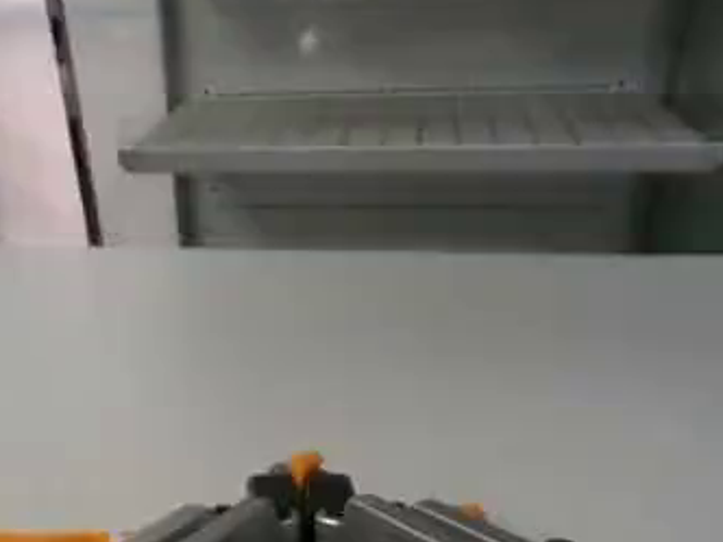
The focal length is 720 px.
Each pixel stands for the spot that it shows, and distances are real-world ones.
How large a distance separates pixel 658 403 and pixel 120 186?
0.989 m

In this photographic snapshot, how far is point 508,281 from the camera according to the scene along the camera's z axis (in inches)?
20.55

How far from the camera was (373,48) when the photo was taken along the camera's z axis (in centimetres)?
141.5

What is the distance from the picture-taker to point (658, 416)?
0.374m

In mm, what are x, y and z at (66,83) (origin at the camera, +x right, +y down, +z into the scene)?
(-419, -265, 1005)

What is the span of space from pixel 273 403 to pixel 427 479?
9.8cm

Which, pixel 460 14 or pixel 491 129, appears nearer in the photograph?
pixel 491 129

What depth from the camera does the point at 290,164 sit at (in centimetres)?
113.2

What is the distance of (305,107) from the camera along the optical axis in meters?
1.357

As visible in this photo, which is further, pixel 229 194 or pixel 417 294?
pixel 229 194

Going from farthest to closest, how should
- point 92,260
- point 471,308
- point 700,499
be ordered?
point 92,260, point 471,308, point 700,499

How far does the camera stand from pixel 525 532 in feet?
0.970

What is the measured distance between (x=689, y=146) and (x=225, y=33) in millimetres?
850

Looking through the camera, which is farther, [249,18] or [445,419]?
[249,18]

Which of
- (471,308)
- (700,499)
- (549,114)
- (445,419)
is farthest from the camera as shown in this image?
(549,114)

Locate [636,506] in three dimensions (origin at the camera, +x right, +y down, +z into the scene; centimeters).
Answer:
(11.6, 10.0, 31.2)

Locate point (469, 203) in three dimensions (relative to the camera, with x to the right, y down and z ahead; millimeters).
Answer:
(206, -130, 1467)

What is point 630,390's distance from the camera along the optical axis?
39.5 cm

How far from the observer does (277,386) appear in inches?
15.59

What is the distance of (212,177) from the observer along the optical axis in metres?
1.499

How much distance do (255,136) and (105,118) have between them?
0.240m

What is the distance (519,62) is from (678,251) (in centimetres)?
44.4

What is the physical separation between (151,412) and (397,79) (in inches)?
45.72
